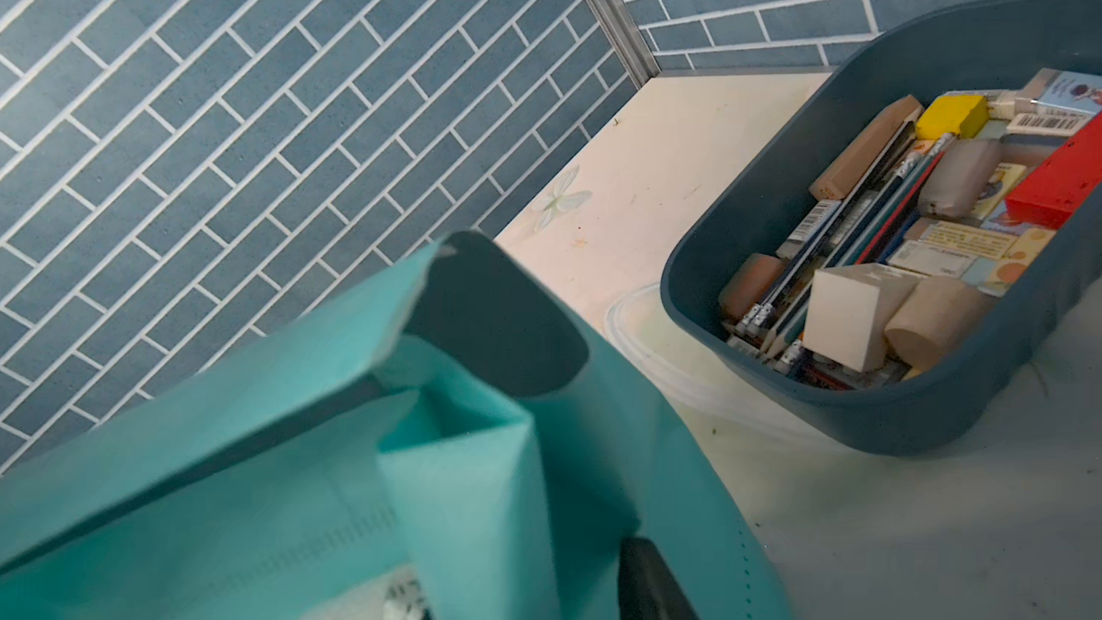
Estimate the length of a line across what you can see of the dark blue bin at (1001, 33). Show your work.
Actual size ≈ 17.8 cm
Edge pixels: (846, 61), (1097, 275)
Size in the image = √((1097 - 846)² + (275 - 61)²) = 330 px
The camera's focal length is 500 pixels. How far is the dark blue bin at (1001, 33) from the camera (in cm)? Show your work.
Distance = focal length · actual size / size in the image = 500 · 17.8 / 330 = 27.0 cm
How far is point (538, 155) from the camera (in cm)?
77.5
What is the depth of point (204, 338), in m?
0.680
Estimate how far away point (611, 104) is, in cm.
79.0
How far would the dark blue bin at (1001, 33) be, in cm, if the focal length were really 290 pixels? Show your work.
Distance = focal length · actual size / size in the image = 290 · 17.8 / 330 = 15.6 cm
